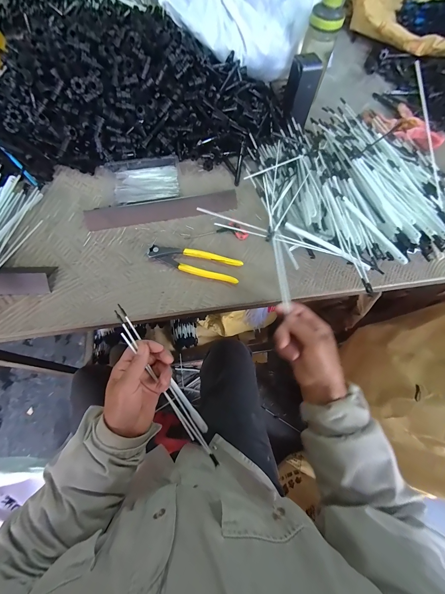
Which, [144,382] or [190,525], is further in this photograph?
[144,382]

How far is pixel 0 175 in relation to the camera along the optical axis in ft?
1.42

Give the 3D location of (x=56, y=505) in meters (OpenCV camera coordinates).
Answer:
(-0.177, 0.223, 0.264)

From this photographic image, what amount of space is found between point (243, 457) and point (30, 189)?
68.0cm

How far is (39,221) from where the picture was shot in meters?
0.46

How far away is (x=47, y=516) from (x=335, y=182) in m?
0.62

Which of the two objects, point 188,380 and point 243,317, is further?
point 188,380

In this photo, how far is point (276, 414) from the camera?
108.3 cm

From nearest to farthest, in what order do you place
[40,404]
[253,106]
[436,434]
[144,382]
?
[144,382] → [436,434] → [253,106] → [40,404]

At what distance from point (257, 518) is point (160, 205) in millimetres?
488

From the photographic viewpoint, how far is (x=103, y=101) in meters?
0.49

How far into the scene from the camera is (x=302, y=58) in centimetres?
50.0

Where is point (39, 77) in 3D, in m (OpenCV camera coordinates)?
(-0.353, -0.423, 0.475)

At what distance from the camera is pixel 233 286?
1.375 ft

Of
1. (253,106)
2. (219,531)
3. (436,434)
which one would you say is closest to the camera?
(219,531)

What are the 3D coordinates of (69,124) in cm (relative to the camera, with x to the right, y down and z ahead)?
(-30.0, -33.7, 48.2)

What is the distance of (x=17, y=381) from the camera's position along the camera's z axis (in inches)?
44.11

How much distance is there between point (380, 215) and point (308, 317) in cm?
22.9

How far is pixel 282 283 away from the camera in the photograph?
0.36 metres

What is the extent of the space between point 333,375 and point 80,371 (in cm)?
55.6

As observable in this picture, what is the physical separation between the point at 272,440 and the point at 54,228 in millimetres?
1082

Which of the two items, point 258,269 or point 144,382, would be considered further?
point 258,269

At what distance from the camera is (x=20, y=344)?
1.18 metres
